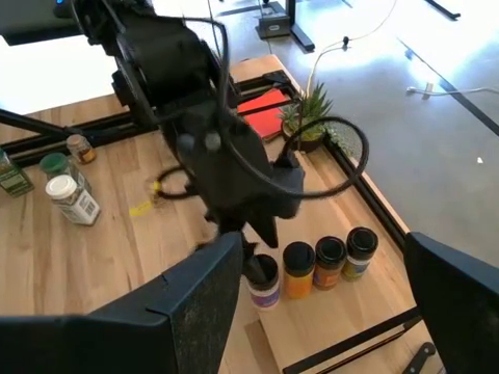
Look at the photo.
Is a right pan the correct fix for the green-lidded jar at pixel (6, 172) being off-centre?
no
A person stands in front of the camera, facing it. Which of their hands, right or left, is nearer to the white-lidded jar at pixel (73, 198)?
right
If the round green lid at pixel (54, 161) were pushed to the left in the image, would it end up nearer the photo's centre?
no
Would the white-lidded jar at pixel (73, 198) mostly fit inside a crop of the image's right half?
no
